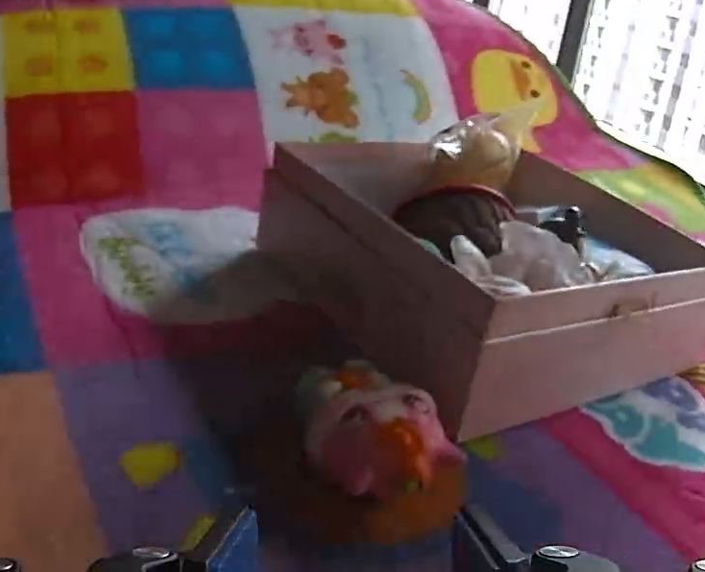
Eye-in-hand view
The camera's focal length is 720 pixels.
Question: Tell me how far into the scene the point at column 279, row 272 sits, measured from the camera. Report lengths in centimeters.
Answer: 41.2 cm

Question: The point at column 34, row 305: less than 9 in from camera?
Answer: no

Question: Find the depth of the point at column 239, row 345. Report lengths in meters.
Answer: 0.341 m

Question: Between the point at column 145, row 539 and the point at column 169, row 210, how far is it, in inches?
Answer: 11.4 in

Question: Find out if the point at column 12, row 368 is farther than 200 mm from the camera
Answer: yes

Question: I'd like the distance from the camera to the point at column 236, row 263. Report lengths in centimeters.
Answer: 41.5 cm

